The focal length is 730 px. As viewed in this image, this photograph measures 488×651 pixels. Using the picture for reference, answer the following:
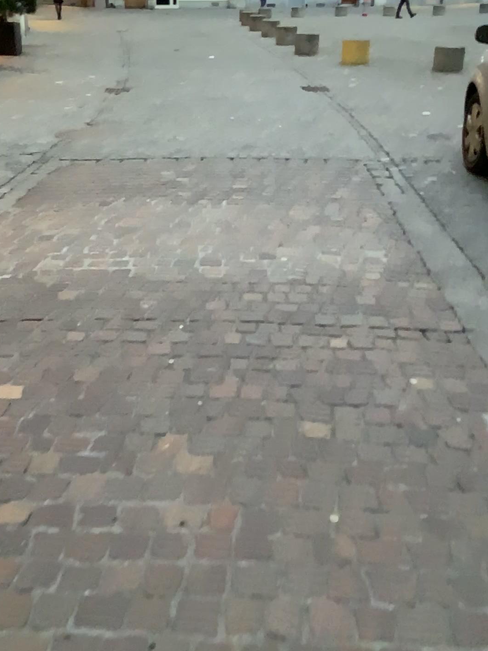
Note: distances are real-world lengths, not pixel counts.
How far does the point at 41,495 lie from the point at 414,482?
3.49 feet

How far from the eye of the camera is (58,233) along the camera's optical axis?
13.9 feet

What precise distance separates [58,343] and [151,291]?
63 cm

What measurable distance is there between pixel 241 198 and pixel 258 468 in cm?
304

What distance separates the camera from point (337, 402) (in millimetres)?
2556

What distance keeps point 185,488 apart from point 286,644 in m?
0.57

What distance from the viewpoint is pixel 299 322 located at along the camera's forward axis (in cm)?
314

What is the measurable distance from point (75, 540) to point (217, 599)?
406mm

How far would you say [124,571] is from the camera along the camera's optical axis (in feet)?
5.83

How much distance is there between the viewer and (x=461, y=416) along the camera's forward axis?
2522 mm

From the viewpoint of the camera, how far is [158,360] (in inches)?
109

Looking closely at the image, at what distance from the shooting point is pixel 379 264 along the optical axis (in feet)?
12.7

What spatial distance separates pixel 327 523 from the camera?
1969 mm

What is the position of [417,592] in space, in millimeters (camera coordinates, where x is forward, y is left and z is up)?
(1764, -406, -626)

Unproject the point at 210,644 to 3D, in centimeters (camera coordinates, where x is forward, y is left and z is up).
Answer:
(159, 7, -68)

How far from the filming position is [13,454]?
86.9 inches

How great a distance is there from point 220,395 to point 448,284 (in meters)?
1.61

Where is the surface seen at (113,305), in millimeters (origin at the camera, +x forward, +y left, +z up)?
(3243, 585, 89)
